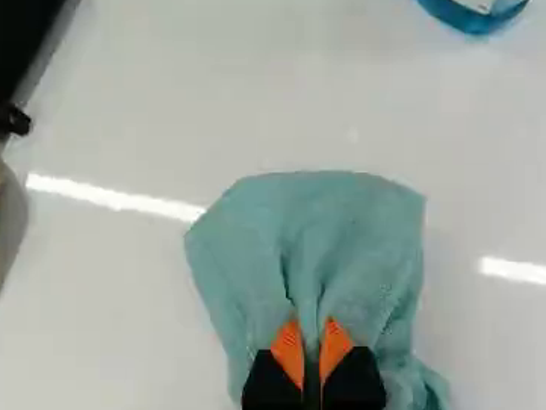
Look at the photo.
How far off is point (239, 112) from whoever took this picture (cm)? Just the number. 30.8
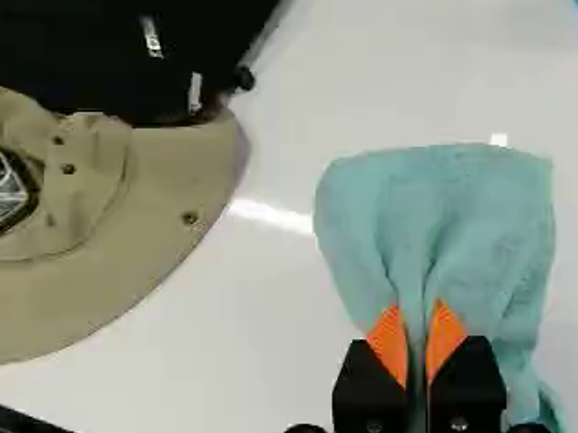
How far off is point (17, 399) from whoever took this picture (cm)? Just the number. 34.8
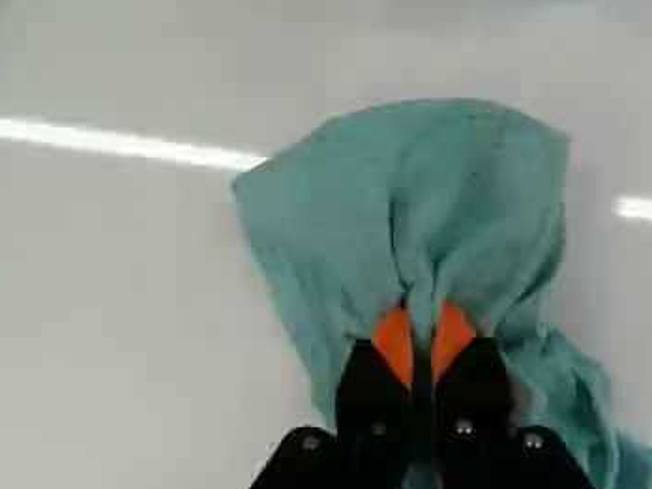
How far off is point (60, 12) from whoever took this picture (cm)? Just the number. 30.5
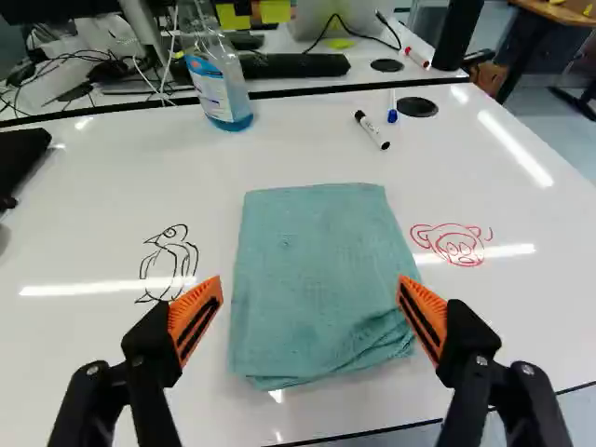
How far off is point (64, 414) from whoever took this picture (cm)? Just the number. 8.0
